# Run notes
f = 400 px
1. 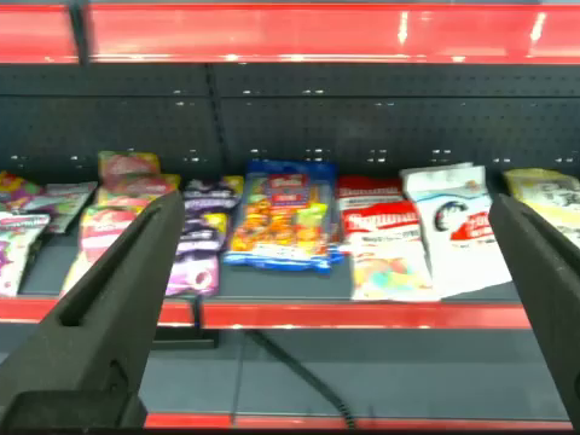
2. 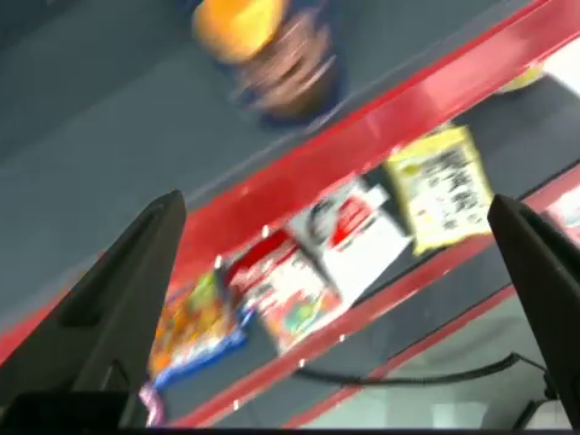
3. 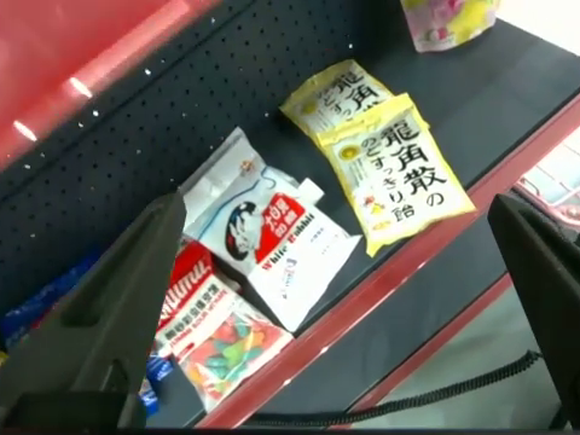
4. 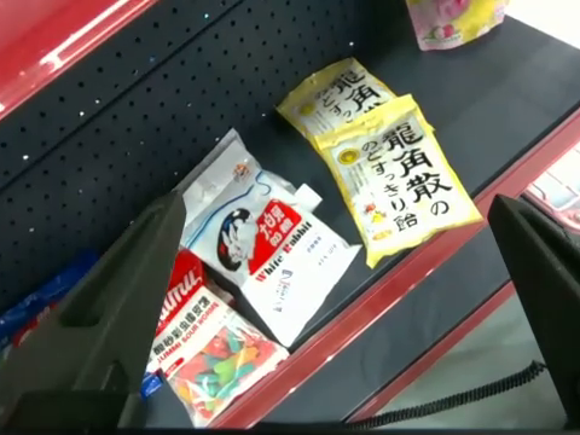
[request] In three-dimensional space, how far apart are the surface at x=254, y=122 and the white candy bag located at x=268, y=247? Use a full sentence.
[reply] The 3D distance between the surface at x=254, y=122 and the white candy bag located at x=268, y=247 comes to 21.6 centimeters.
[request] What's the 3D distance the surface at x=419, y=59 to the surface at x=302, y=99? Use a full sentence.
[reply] A string stretched from the surface at x=419, y=59 to the surface at x=302, y=99 would measure 17.3 centimeters.
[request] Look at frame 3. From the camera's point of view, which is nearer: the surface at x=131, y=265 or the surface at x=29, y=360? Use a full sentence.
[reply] The nearer to the camera, of the surface at x=131, y=265 and the surface at x=29, y=360, is the surface at x=29, y=360.
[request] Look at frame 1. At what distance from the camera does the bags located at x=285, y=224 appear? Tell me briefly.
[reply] The depth of the bags located at x=285, y=224 is 65.1 centimeters.
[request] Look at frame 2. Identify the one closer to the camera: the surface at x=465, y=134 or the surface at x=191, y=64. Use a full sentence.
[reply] Weighing the surface at x=465, y=134 against the surface at x=191, y=64 for camera distance, the nearer is the surface at x=191, y=64.
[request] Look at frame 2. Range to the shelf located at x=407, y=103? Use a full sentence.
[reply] The estimated depth of the shelf located at x=407, y=103 from the camera is 24.5 centimeters.
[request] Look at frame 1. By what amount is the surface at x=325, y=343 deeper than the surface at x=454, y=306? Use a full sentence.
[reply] The depth offset of the surface at x=325, y=343 relative to the surface at x=454, y=306 is 37.9 centimeters.
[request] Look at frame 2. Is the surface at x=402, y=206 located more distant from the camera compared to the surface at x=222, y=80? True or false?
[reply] true
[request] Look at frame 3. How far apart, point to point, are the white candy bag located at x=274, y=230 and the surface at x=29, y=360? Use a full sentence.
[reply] The 3D distance between the white candy bag located at x=274, y=230 and the surface at x=29, y=360 comes to 41.1 centimeters.
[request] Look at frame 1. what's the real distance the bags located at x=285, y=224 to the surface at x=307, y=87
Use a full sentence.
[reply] The Euclidean distance from the bags located at x=285, y=224 to the surface at x=307, y=87 measures 23.0 centimeters.
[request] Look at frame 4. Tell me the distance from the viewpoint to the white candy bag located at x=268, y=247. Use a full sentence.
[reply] The white candy bag located at x=268, y=247 has a depth from the camera of 45.5 centimeters.
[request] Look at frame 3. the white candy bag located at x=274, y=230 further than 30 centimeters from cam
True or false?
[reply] true
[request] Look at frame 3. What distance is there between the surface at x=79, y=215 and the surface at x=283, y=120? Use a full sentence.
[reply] The vector from the surface at x=79, y=215 to the surface at x=283, y=120 has a length of 31.4 centimeters.
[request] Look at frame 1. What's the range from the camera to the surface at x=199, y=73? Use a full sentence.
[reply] The surface at x=199, y=73 lies at roughly 65.8 centimeters from the camera.
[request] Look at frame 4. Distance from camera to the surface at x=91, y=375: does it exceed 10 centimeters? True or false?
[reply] false
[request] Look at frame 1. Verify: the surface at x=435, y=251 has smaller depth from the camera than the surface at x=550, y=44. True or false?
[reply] false
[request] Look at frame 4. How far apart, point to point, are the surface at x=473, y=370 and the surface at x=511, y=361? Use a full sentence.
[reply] The surface at x=473, y=370 and the surface at x=511, y=361 are 8.1 centimeters apart.
